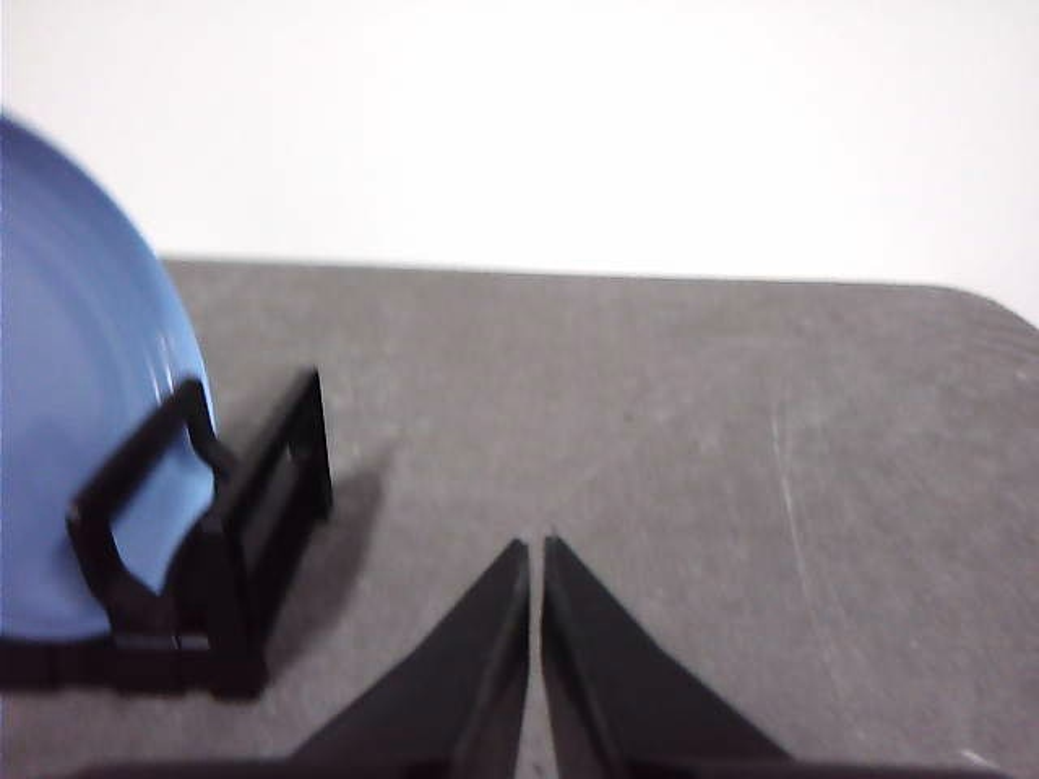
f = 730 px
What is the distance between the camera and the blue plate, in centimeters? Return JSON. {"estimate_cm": 32.6}
